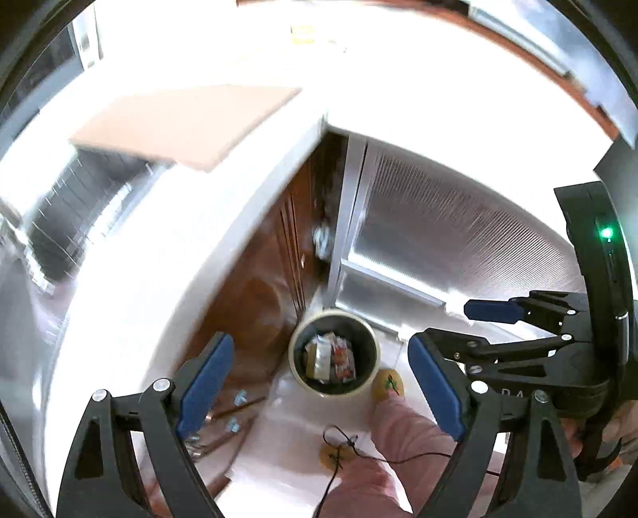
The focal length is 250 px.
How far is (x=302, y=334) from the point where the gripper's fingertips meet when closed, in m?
0.57

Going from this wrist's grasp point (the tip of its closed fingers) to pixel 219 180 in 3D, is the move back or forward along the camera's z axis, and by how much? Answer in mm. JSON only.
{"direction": "forward", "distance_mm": 34}

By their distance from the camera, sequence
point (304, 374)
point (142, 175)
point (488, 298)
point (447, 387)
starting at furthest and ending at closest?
1. point (304, 374)
2. point (488, 298)
3. point (142, 175)
4. point (447, 387)

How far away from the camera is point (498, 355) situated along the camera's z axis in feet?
0.29

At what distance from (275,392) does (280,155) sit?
31.09 inches

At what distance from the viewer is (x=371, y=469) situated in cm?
47.6

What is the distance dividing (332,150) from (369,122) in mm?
89

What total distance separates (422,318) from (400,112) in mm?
545

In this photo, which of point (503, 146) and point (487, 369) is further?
point (503, 146)

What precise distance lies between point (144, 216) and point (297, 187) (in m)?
0.19

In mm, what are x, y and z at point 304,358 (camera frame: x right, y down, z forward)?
(-41, 278, 740)

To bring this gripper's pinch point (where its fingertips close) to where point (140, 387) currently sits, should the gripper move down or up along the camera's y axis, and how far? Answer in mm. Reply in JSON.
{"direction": "down", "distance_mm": 37}

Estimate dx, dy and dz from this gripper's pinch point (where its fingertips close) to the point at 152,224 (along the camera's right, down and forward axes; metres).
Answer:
(-0.121, -0.069, 0.018)

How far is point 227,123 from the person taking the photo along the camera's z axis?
18.7cm

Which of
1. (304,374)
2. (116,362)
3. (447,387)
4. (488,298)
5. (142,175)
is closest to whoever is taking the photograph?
(447,387)

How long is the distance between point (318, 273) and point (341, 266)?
22.6 centimetres

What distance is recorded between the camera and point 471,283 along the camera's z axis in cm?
38.9

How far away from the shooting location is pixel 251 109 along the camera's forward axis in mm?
197

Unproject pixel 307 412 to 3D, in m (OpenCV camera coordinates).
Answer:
(-0.037, 0.491, 0.746)

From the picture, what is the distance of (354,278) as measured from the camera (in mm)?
577

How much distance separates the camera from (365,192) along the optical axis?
31.8 centimetres

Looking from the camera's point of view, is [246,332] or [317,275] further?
[317,275]

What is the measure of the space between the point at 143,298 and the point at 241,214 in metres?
0.09

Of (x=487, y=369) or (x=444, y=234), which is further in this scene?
(x=444, y=234)

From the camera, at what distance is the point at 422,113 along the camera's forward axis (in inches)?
8.66

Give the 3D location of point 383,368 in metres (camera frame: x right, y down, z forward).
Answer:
(0.238, 0.353, 0.813)

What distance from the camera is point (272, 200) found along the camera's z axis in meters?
0.20
